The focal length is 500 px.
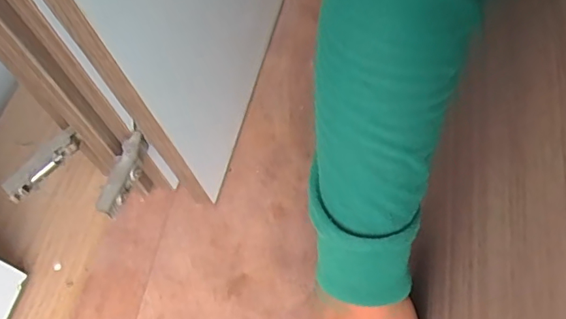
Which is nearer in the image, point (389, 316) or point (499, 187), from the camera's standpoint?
point (499, 187)

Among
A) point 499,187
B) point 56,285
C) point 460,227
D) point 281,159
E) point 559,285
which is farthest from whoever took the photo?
point 281,159

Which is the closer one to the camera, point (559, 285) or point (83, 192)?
point (559, 285)

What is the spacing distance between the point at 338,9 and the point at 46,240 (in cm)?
38.3

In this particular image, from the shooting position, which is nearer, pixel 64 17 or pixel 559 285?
pixel 559 285

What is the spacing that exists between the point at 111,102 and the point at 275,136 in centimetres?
20.7

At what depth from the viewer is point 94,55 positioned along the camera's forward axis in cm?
33.9

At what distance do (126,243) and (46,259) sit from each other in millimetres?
83

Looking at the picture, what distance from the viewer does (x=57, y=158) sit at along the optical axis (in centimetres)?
43.5

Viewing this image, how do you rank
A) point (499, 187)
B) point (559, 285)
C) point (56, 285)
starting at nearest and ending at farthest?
point (559, 285) < point (499, 187) < point (56, 285)

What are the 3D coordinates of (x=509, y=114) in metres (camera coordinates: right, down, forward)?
(0.136, -0.027, 0.305)

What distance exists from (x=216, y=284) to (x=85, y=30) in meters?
0.270

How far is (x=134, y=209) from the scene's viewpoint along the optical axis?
513 mm

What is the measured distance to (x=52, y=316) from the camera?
18.65 inches

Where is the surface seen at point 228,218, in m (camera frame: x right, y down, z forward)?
(-0.056, 0.062, 0.521)

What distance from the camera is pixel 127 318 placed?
0.466 meters

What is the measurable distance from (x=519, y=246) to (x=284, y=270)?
269 mm

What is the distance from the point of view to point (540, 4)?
29.3 centimetres

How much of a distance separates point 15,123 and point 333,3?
424 mm

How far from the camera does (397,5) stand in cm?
28.4

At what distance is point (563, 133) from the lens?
0.244 meters

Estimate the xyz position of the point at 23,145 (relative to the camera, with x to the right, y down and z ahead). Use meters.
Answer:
(-0.291, -0.016, 0.559)

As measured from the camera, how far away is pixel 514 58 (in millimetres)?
311
